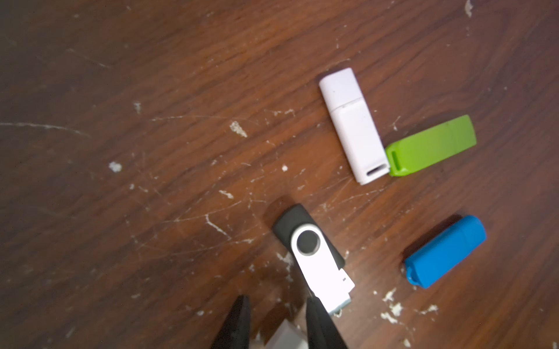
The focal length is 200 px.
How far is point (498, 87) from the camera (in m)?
0.135
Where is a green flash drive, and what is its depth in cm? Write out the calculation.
Pixel: (426, 148)
Edge pixels: (423, 130), (436, 162)
Apparent span = sqrt((436 - 423)^2 + (162 - 130)^2) = 35 px
True span ≈ 1.9 cm
Depth = focal length * true span / apparent span = 200 * 1.9 / 35 = 10.9 cm
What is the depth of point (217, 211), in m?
0.096
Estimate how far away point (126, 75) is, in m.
0.090
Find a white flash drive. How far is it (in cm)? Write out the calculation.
Pixel: (350, 114)
Edge pixels: (334, 73), (375, 178)
Apparent span = sqrt((375 - 334)^2 + (178 - 73)^2) = 113 px
True span ≈ 5.7 cm
Depth = focal length * true span / apparent span = 200 * 5.7 / 113 = 10.1 cm
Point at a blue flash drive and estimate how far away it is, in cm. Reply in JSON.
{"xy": [437, 257], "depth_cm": 11.2}
